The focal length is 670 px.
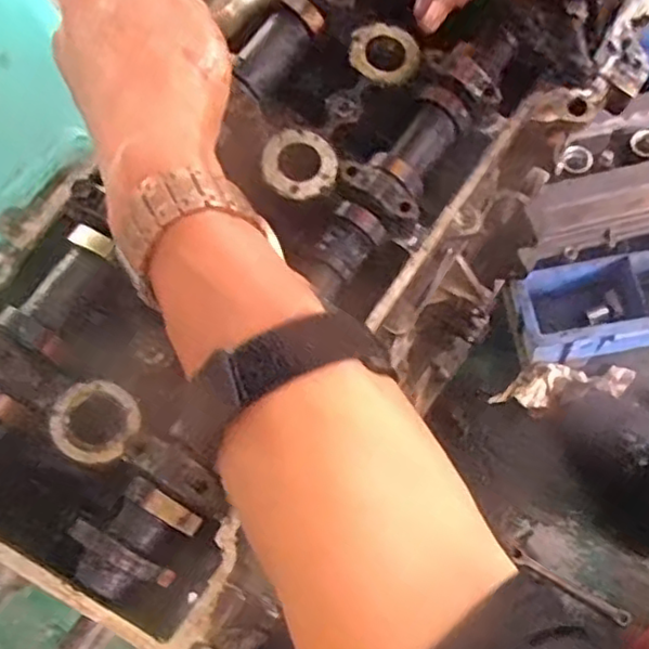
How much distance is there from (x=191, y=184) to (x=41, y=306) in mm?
132

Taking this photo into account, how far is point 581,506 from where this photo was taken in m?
0.78

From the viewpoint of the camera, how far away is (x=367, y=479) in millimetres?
198

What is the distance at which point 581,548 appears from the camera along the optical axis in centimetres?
75.5

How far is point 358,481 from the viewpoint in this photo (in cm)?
19.7

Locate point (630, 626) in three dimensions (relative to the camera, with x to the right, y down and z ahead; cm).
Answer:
(35.8, 35.4, 69.4)

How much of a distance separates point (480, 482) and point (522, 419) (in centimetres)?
9.9

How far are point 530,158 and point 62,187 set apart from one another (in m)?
0.56

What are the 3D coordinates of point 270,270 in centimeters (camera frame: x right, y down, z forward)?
(-1.7, -1.6, 25.8)

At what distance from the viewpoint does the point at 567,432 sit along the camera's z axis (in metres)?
0.82

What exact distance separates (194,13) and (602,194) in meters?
0.61

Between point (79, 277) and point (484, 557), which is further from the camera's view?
point (79, 277)

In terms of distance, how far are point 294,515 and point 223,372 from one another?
54 mm

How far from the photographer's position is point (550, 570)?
0.74 meters

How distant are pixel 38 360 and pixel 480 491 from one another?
1.979 feet

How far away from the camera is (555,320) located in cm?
90.2

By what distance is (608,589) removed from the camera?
723mm

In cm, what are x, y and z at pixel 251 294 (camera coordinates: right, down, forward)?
(-2.3, -0.7, 24.5)

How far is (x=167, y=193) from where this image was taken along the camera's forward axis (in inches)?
10.11
